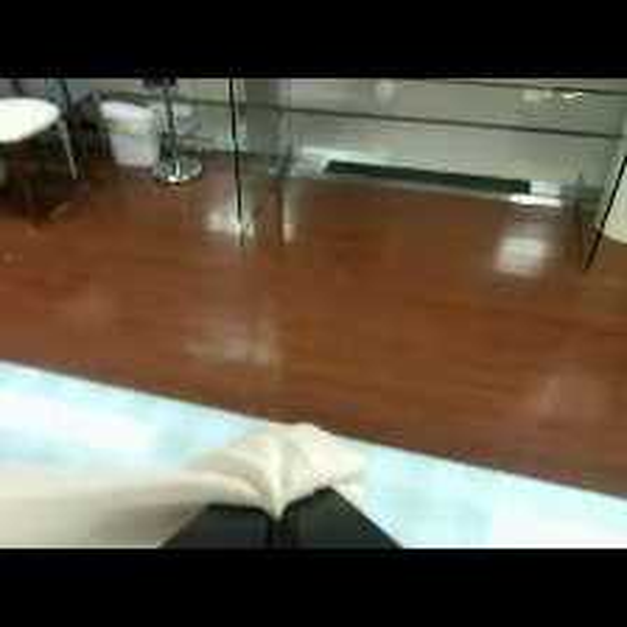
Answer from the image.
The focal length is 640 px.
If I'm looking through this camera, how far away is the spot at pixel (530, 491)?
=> 84.0 cm
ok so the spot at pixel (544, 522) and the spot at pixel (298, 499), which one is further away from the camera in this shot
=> the spot at pixel (544, 522)
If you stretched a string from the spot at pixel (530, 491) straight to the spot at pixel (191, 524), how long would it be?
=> 79.7 cm
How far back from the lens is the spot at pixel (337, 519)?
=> 14.5 cm
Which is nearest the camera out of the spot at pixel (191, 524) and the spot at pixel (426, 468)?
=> the spot at pixel (191, 524)
